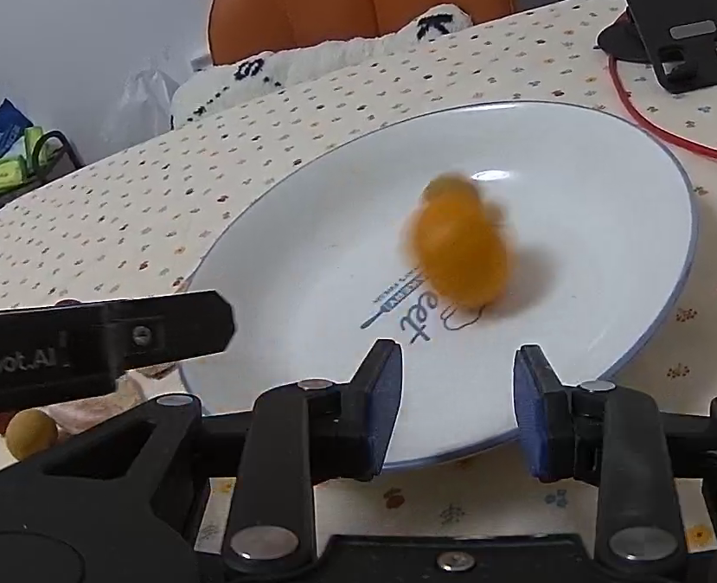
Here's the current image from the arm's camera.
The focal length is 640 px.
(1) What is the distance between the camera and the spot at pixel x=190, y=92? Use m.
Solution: about 0.898 metres
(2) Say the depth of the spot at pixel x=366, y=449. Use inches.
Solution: about 4.0 inches
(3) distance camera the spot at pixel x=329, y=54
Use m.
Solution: about 0.791 metres
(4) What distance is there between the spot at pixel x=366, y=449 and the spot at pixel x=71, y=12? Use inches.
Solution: about 78.7 inches
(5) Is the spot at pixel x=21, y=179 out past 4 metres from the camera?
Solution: no
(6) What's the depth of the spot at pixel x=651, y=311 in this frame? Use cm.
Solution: about 17.9 centimetres
